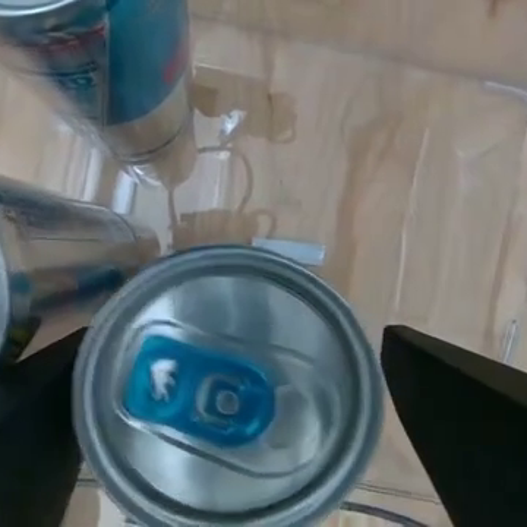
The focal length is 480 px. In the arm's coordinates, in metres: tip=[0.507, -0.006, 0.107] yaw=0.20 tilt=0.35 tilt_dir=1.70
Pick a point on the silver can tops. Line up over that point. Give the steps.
Silver can tops: pixel (226, 388)
Where the gripper would land: (246, 350)
Error right in the image ~ -0.007 m
Error up in the image ~ -0.001 m
Image right, in the arm's axes = (cos(yaw), sin(yaw)) = (cos(0.20), sin(0.20)) = (0.980, 0.199)
Image up, in the arm's axes = (-sin(yaw), cos(yaw)) = (-0.199, 0.980)
Move = error right * image right + error up * image up = -0.007 * (0.980, 0.199) + (-0.001) * (-0.199, 0.980) = (-0.007, -0.002) m
New position = tip + move = (0.507, -0.006) + (-0.007, -0.002) = (0.500, -0.008) m
Length of the move = sqrt((-0.007)**2 + (-0.002)**2) = 0.007 m
Lined up already (within 0.02 m)? 0.007 < 0.02, so yes
